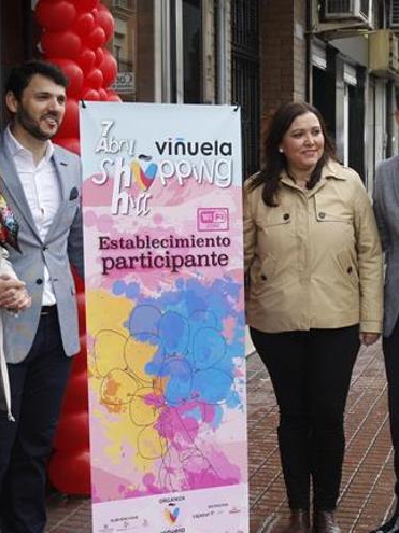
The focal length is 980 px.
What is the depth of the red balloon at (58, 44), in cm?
461.3
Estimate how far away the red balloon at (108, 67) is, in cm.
492.6
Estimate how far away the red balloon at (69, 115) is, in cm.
460.2
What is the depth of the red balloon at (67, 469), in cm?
485.5
